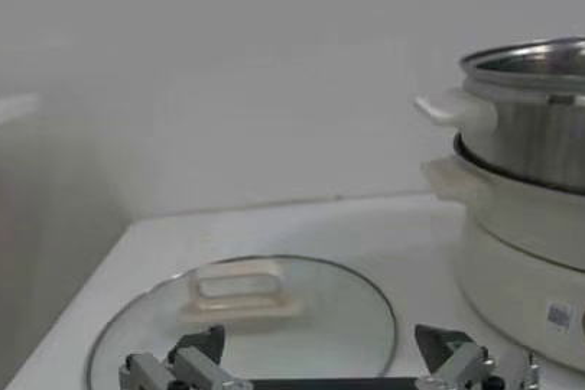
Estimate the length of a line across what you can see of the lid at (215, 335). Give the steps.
Real size: about 28.8 cm
Opposite edges: (88, 361), (387, 301)
Size in the image = sqrt((387 - 88)^2 + (361 - 301)^2) = 305 px
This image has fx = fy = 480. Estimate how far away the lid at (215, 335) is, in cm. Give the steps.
Distance = focal length * real size / size in the image = 480 * 28.8 / 305 = 45.3 cm
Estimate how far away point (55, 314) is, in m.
0.799
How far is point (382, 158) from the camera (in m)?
0.707
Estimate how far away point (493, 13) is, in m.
0.627
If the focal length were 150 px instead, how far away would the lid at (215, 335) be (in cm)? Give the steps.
Distance = focal length * real size / size in the image = 150 * 28.8 / 305 = 14.2 cm
